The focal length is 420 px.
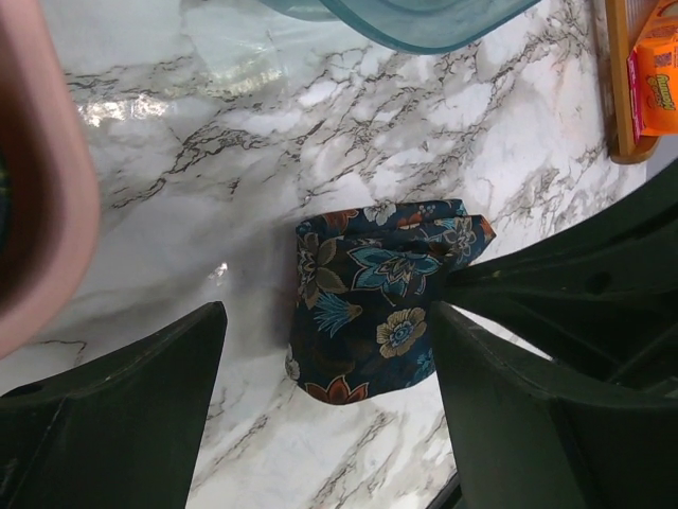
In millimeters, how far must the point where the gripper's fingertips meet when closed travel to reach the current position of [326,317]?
19

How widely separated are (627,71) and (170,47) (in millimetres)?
444

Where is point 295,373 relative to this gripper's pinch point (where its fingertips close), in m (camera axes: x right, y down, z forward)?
(-0.014, 0.031, 0.032)

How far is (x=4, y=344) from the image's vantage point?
0.067 meters

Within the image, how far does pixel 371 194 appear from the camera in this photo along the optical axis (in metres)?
0.234

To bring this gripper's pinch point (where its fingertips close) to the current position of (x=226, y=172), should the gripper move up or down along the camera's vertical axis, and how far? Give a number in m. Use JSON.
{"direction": "up", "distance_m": 0.056}

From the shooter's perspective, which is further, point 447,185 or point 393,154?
point 447,185

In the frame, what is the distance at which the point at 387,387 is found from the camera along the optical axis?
0.592 feet

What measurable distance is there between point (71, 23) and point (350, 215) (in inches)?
5.34

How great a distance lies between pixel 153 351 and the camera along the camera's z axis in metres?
0.098

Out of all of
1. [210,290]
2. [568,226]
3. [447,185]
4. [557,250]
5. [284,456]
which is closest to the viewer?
[557,250]

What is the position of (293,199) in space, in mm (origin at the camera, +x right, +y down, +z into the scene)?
(-23, -29, 201)

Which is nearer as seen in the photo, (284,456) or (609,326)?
(609,326)

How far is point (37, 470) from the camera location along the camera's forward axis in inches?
2.41

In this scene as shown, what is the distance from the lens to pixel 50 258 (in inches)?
2.72

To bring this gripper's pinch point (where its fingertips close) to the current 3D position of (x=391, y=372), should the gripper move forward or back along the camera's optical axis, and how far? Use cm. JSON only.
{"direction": "forward", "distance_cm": 2.9}

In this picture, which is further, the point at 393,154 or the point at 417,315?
the point at 393,154

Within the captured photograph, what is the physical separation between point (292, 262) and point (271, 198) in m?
0.034

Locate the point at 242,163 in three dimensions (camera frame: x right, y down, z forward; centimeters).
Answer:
(-4.3, -4.2, 18.0)

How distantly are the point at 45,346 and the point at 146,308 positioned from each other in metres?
0.035

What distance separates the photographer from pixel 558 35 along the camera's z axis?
0.352 m

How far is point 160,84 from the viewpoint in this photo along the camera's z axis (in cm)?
15.3

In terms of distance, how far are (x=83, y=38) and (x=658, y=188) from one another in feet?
0.625

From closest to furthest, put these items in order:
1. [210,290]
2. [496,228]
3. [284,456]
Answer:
[210,290], [284,456], [496,228]

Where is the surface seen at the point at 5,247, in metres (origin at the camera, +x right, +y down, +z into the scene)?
(-0.057, -0.002, 0.070)

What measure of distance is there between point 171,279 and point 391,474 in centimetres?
21.6

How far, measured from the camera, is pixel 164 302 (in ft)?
0.549
